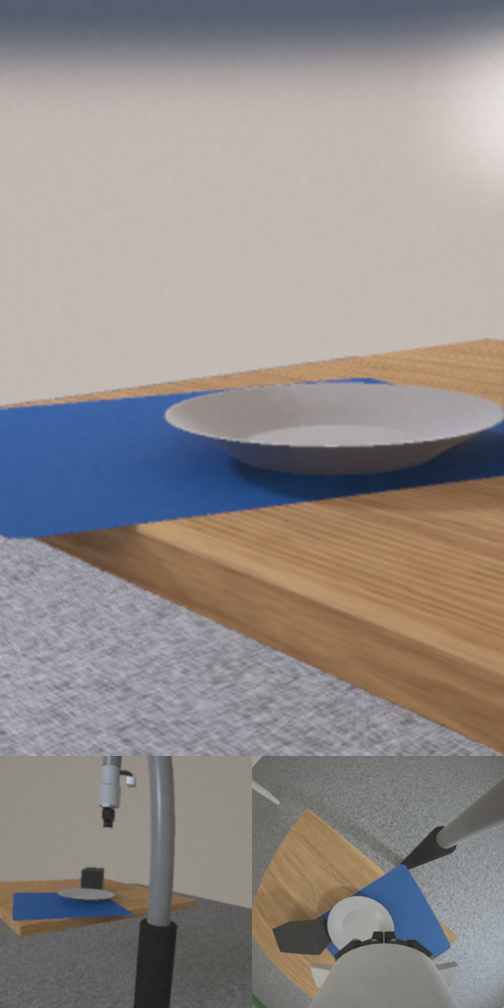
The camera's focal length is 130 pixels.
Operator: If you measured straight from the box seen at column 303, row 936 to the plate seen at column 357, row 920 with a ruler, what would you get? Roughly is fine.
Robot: 17 cm
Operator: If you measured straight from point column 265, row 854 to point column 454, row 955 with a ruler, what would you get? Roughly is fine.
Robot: 262 cm
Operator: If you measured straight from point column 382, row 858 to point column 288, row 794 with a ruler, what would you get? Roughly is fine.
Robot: 159 cm
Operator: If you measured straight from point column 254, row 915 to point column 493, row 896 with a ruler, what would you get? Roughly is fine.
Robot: 205 cm
